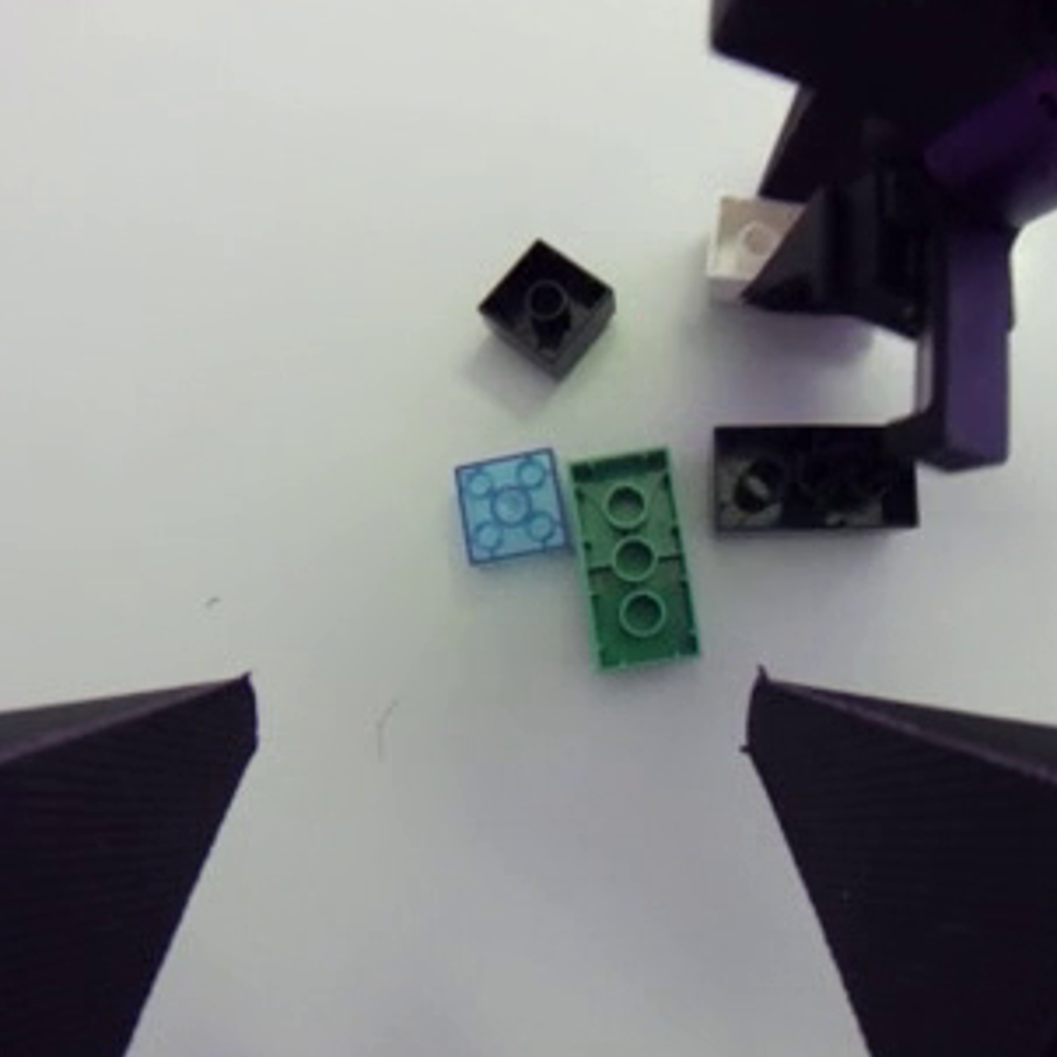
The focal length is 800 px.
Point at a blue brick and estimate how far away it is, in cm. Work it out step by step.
Position in the image: (505, 509)
Edge pixels: (501, 455), (520, 558)
Apparent size = √((520 - 501)² + (558 - 455)²) = 105 px
Physical size ≈ 3.2 cm
Distance = focal length × physical size / apparent size = 800 × 3.2 / 105 = 24.4 cm
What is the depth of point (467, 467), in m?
0.245
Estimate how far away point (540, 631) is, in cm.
25.1
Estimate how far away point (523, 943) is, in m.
0.235
